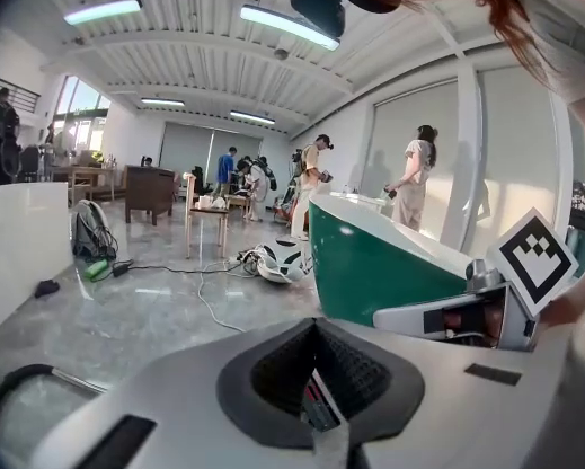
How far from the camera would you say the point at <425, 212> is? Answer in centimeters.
The point at <425, 212> sits about 166.6 centimeters away.
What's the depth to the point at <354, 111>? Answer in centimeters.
269.5 centimeters, roughly.
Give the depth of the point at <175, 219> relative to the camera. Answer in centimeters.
Maybe 257.7 centimeters.
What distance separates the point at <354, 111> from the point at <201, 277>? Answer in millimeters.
3572 millimeters or so.
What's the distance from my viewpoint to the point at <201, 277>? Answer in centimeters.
I'd estimate 111.3 centimeters.
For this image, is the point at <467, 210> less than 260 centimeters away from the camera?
yes
